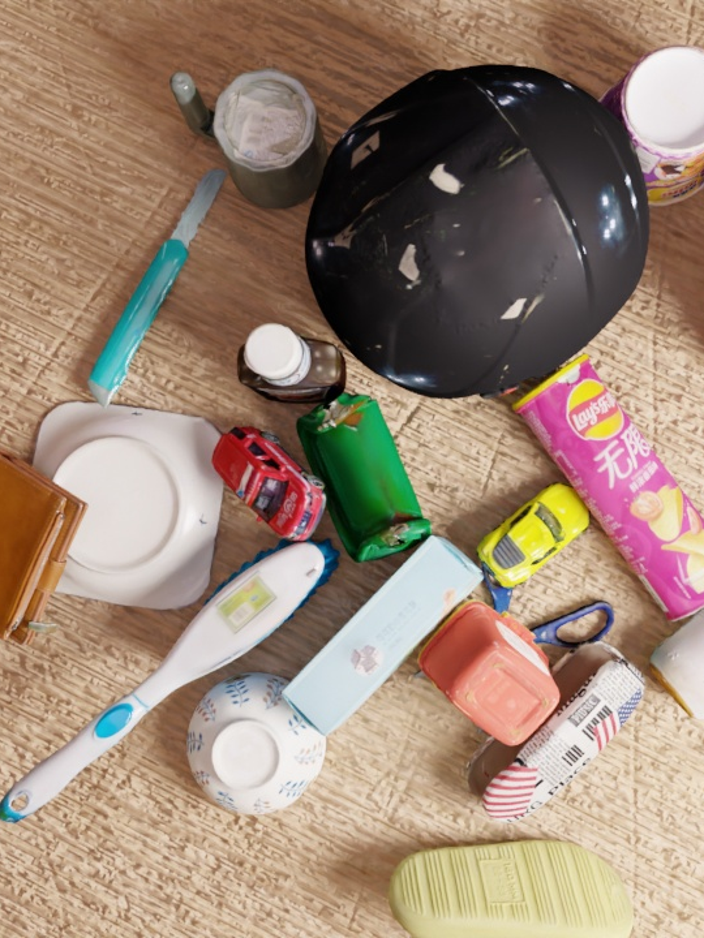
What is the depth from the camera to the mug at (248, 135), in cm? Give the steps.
Edges: (182, 72), (288, 208)
Real span parallel to the image plane ≈ 13.5 cm
Span in the image = √((288 − 182)² + (208 − 72)²) = 172 px
Focal length ≈ 1200 px
Distance = focal length × real span ÷ span in the image = 1200 × 13.5 ÷ 172 = 94.2 cm
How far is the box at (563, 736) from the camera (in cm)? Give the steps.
Edges: (624, 657), (485, 811)
Real span parallel to the image plane ≈ 16.1 cm
Span in the image = √((624 − 485)² + (811 − 657)²) = 207 px
Distance = focal length × real span ÷ span in the image = 1200 × 16.1 ÷ 207 = 93.3 cm
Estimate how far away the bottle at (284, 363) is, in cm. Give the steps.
Edges: (236, 363), (346, 363)
Real span parallel to the image plane ≈ 8.1 cm
Span in the image = 346 − 236 = 110 px
Distance = focal length × real span ÷ span in the image = 1200 × 8.1 ÷ 110 = 88.4 cm
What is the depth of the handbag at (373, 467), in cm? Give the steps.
Edges: (329, 402), (395, 554)
Real span parallel to the image plane ≈ 12.8 cm
Span in the image = √((395 − 329)² + (554 − 402)²) = 166 px
Distance = focal length × real span ÷ span in the image = 1200 × 12.8 ÷ 166 = 92.5 cm
